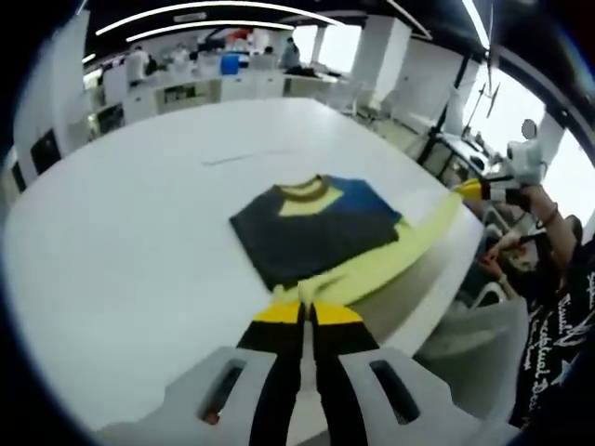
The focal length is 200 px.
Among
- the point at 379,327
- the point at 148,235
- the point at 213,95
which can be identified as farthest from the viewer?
the point at 213,95

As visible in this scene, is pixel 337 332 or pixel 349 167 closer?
pixel 337 332

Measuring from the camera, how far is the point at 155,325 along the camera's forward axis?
0.184 m

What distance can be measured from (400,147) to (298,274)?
10.659 feet

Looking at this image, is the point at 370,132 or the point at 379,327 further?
the point at 370,132

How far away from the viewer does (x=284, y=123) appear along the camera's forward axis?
700mm

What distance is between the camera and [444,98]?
2829 mm

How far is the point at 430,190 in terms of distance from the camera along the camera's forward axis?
1.862ft

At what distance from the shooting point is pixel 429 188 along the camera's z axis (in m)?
0.575

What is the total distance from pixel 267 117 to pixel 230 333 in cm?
76.0

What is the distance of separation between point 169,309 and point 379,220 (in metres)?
0.418

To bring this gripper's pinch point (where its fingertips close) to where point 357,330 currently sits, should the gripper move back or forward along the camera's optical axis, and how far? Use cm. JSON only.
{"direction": "back", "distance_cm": 4.5}

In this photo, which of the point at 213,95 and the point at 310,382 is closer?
the point at 310,382

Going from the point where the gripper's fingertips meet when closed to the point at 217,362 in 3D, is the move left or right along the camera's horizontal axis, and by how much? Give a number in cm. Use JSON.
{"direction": "left", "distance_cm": 2.9}

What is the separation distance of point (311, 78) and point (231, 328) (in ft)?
9.291

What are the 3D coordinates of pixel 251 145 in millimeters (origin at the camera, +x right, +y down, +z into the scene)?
(-158, -216, 537)

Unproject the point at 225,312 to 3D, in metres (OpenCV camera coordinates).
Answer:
(-0.107, 0.125, 0.228)

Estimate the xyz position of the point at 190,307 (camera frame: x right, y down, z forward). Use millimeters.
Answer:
(-159, 122, 219)

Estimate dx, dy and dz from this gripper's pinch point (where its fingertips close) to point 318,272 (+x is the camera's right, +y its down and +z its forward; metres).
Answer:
(0.022, 0.031, 0.167)

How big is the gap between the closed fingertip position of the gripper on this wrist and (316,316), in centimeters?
3.1

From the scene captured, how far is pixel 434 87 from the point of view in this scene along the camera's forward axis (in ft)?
9.499

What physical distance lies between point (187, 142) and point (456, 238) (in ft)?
2.752

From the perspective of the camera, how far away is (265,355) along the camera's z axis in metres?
0.061

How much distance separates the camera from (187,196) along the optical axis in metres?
0.357

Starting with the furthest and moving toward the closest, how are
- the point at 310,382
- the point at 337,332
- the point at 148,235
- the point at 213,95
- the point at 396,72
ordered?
1. the point at 396,72
2. the point at 213,95
3. the point at 148,235
4. the point at 310,382
5. the point at 337,332

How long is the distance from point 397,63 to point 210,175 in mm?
4658

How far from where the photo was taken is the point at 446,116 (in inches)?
24.88
